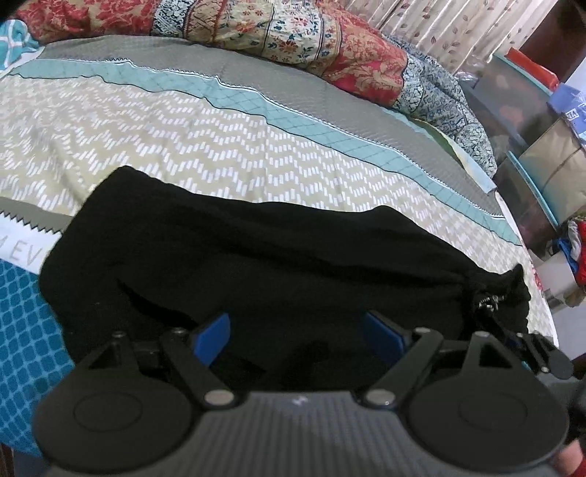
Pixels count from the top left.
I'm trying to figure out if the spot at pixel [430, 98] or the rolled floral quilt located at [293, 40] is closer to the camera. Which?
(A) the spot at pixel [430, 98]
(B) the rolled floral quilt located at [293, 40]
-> (B)
